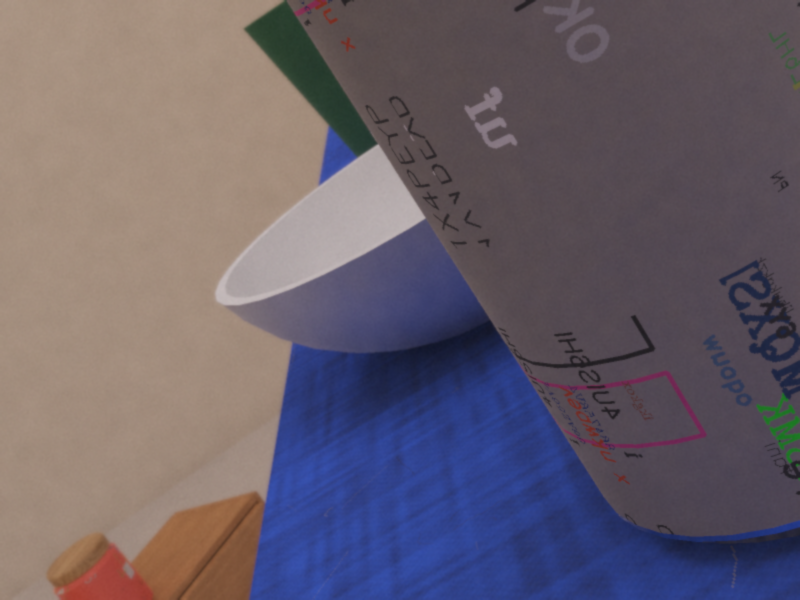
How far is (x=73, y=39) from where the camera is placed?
117.90 inches

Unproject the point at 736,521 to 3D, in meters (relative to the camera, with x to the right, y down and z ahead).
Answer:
(0.042, 0.028, 0.148)

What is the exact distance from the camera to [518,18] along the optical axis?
12.5cm

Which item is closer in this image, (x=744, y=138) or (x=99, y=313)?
(x=744, y=138)

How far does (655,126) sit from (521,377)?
4.81 inches

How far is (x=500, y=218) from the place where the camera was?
140 millimetres

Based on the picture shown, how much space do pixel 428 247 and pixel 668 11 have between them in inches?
4.96

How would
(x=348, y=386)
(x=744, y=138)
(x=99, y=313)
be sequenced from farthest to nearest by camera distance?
1. (x=99, y=313)
2. (x=348, y=386)
3. (x=744, y=138)

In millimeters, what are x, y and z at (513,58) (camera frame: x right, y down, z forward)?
(12, -26, 128)

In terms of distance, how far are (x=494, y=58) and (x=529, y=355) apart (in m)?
0.044

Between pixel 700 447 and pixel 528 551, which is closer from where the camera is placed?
pixel 700 447

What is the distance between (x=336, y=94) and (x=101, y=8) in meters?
2.740

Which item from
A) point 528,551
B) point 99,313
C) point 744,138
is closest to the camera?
point 744,138

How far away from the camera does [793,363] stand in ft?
0.446

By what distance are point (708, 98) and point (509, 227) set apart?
0.027m

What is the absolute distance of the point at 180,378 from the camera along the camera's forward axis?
320.6 cm

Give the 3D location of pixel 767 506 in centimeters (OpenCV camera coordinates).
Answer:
(4.5, 2.5, 14.5)

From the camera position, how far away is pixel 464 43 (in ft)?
0.423

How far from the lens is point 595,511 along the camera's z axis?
0.601 ft

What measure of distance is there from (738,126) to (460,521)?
0.100 m

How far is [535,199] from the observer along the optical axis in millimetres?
136

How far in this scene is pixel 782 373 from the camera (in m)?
0.137
